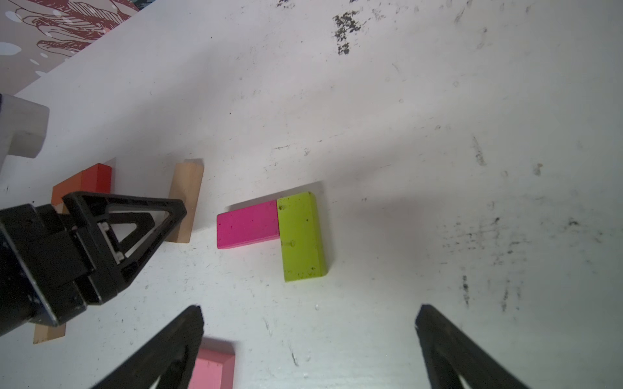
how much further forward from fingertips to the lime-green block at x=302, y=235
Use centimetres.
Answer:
7.2
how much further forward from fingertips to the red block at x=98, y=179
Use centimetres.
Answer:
18.2
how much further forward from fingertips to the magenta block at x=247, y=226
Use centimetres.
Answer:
8.9
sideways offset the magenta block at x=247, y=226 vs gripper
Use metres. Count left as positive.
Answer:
0.053
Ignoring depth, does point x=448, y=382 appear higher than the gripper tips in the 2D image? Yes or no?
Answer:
no
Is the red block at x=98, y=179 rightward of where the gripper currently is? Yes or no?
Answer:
no
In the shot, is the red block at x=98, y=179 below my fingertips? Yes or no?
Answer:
no
